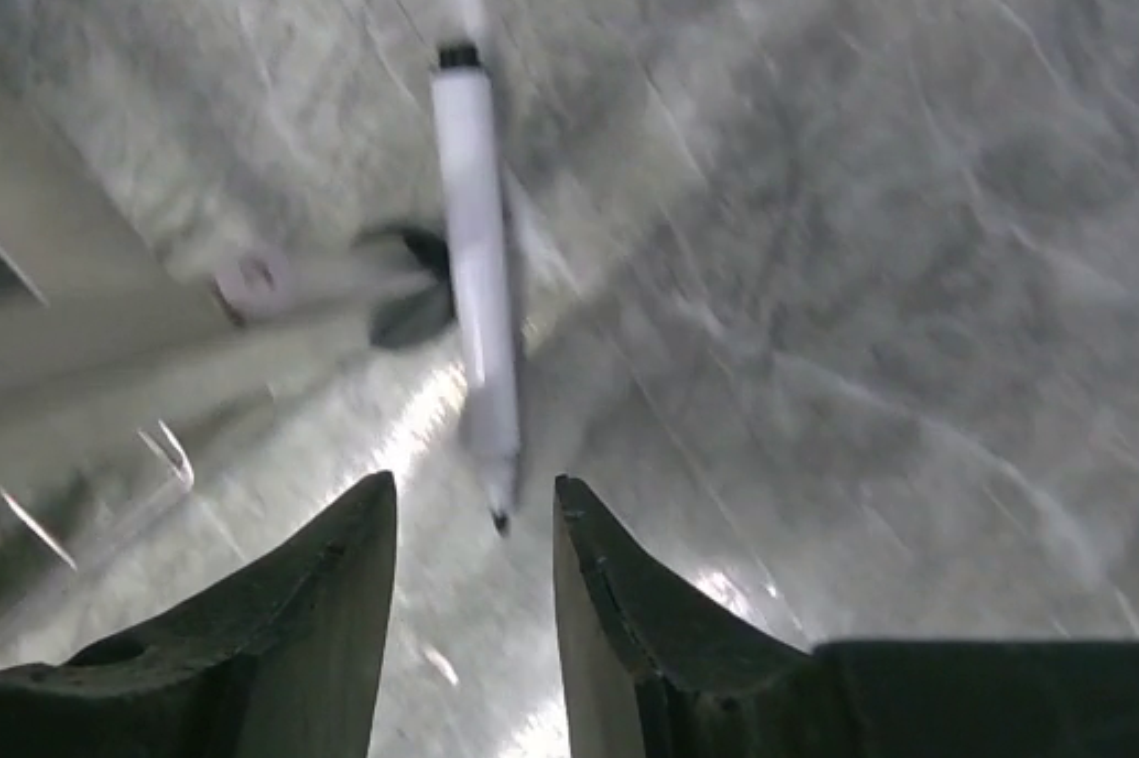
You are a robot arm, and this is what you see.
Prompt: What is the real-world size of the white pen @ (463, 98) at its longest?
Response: ~3.5 in

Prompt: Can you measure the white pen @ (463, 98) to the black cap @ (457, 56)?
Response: ~0.3 in

